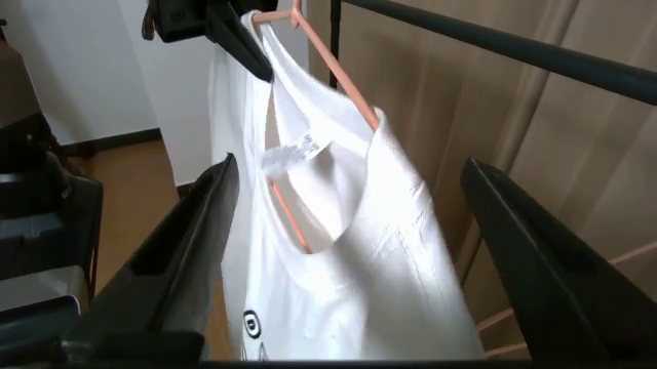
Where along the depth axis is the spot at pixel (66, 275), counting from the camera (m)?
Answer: 0.413
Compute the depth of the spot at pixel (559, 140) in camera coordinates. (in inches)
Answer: 25.8
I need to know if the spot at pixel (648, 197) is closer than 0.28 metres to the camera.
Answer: No
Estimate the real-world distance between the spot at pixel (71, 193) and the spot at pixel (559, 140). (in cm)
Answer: 88.6
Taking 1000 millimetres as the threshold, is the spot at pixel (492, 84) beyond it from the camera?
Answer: No
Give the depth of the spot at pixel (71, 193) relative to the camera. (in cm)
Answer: 51.2
